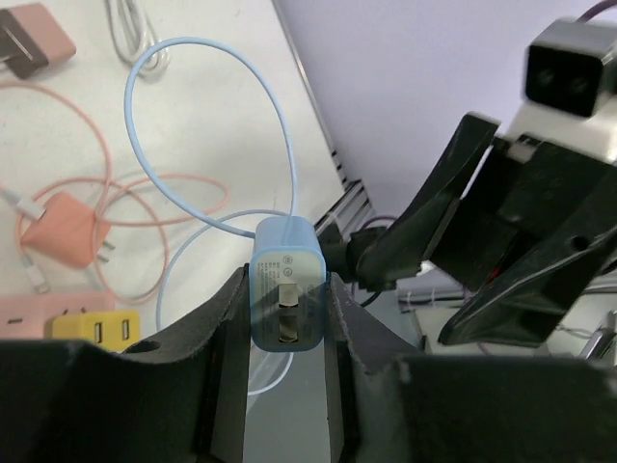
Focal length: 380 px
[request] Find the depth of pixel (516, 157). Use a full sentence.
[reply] The range from the camera to pixel (516, 157) is 22.7 cm.
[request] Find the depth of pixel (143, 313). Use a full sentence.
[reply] The range from the camera to pixel (143, 313) is 33.4 cm.
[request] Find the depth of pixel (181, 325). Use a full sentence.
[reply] The range from the camera to pixel (181, 325) is 9.2 cm.
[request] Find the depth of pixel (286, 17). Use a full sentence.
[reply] The range from the camera to pixel (286, 17) is 72.0 cm.
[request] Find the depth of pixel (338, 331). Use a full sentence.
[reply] The range from the camera to pixel (338, 331) is 8.7 cm.
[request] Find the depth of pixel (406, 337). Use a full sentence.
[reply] The range from the camera to pixel (406, 337) is 86.3 cm.
